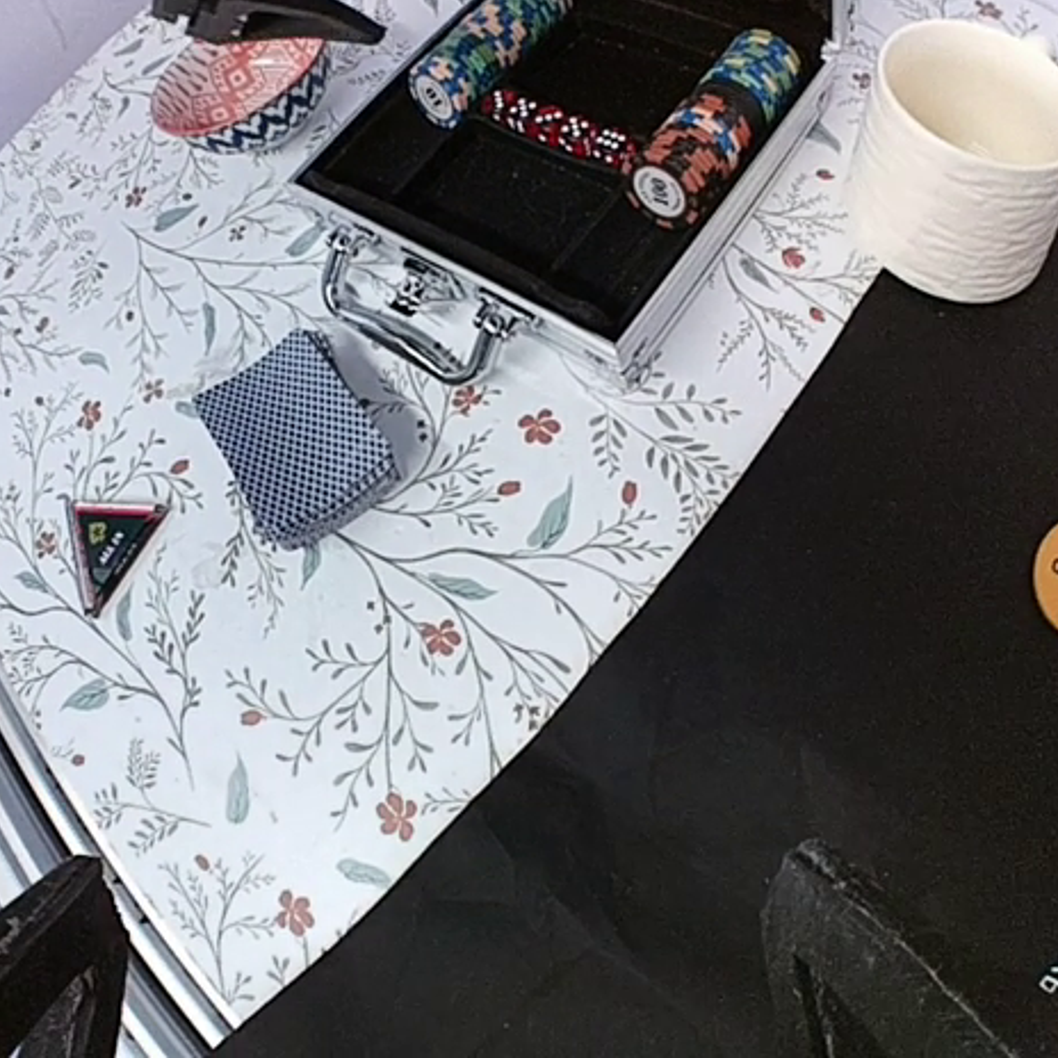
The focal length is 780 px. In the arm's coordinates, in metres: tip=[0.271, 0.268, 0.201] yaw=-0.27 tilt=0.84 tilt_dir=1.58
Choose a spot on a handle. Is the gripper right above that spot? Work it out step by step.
Handle: at (500, 318)
Where the gripper would land: (602, 823)
Offset right in the picture ≈ -0.021 m
Offset up in the picture ≈ 0.197 m
Picture right, in the arm's axes = (cos(yaw), sin(yaw)) = (cos(-0.27), sin(-0.27)) = (0.964, -0.267)
Picture up, in the arm's axes = (-sin(yaw), cos(yaw)) = (0.267, 0.964)
Move = offset right × picture right + offset up × picture up = -0.021 × (0.964, -0.267) + 0.197 × (0.267, 0.964) = (0.032, 0.196) m
New position = tip + move = (0.271, 0.268) + (0.032, 0.196) = (0.303, 0.464) m
Length of the move = √(0.032² + 0.196²) = 0.199 m
Lined up (within 0.02 m)? 0.199 ≥ 0.02, so no
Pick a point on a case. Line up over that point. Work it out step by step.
Case: at (493, 226)
Where the gripper would land: (602, 823)
Offset right in the picture ≈ -0.026 m
Offset up in the picture ≈ 0.267 m
Picture right, in the arm's axes = (cos(yaw), sin(yaw)) = (cos(-0.27), sin(-0.27)) = (0.964, -0.267)
Picture up, in the arm's axes = (-sin(yaw), cos(yaw)) = (0.267, 0.964)
Move = offset right × picture right + offset up × picture up = -0.026 × (0.964, -0.267) + 0.267 × (0.267, 0.964) = (0.046, 0.264) m
New position = tip + move = (0.271, 0.268) + (0.046, 0.264) = (0.317, 0.532) m
Length of the move = √(0.046² + 0.264²) = 0.268 m
Already lined up (within 0.02 m)? 0.268 ≥ 0.02, so no
